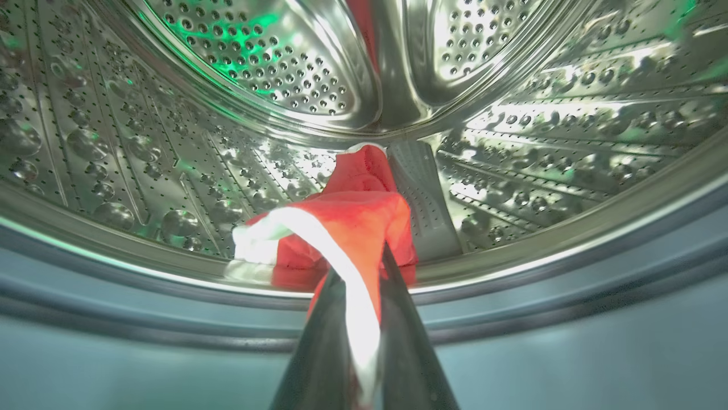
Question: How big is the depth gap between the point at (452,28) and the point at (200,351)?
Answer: by 7.4 in

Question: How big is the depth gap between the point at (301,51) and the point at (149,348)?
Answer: by 8.4 in

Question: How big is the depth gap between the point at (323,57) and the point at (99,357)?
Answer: by 9.0 in

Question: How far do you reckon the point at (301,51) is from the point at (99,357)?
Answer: Straight line: 13.5 in.

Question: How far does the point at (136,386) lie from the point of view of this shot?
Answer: The depth is 4.1 in.

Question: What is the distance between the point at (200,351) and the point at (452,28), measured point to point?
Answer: The distance is about 14.8 in.

